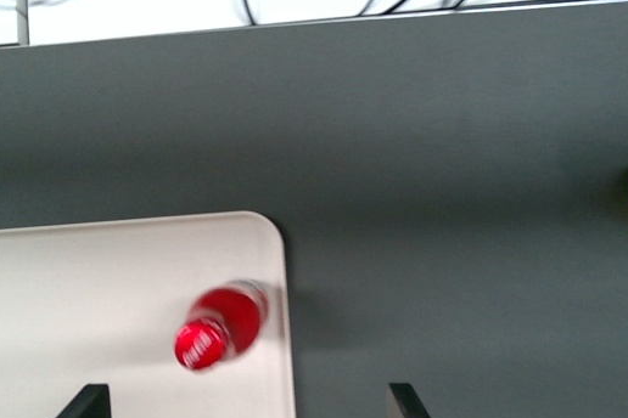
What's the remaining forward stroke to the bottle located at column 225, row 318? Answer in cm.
12.3 centimetres
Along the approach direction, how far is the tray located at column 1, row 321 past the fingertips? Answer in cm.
27.2 centimetres
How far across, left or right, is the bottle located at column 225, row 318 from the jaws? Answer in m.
0.019 metres to the left
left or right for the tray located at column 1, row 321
left
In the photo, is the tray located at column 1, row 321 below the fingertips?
no
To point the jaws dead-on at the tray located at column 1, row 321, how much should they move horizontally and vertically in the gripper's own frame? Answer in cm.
24.5 centimetres to the left, then 6.6 centimetres down
